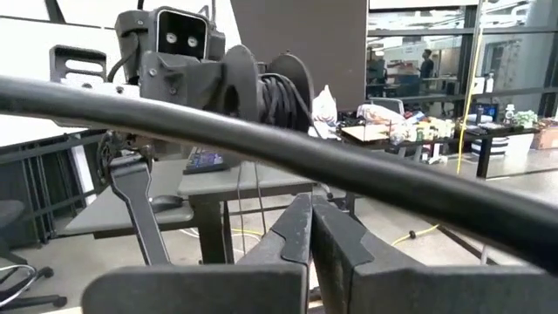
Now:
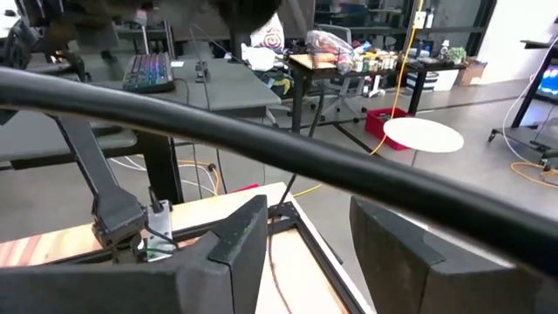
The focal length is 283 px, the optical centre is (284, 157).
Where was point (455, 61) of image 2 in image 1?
[525, 125]
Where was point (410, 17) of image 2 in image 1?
[466, 83]
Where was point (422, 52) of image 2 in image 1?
[483, 118]
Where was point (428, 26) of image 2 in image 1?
[489, 91]
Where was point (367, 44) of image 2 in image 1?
[420, 113]
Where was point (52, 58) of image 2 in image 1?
[129, 151]
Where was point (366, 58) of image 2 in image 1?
[420, 127]
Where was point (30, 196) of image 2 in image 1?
[105, 259]
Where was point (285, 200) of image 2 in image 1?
hidden
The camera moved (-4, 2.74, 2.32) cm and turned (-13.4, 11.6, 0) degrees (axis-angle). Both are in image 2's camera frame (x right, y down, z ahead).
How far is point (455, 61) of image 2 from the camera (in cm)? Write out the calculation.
Same point in image 1: (525, 125)
Lens distortion: small
Without the rotation = (525, 125) rotated by (13.4, -11.6, 0) degrees = (449, 64)
Shift in x = 449 - 455 = -6 px, too small to triangulate
Estimated depth ~ 246.8 cm
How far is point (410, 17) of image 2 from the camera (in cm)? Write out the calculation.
Same point in image 1: (466, 83)
Lens distortion: small
Without the rotation = (466, 83) rotated by (13.4, -11.6, 0) degrees = (405, 18)
Shift in x = 405 - 410 = -5 px, too small to triangulate
Estimated depth ~ 379.8 cm
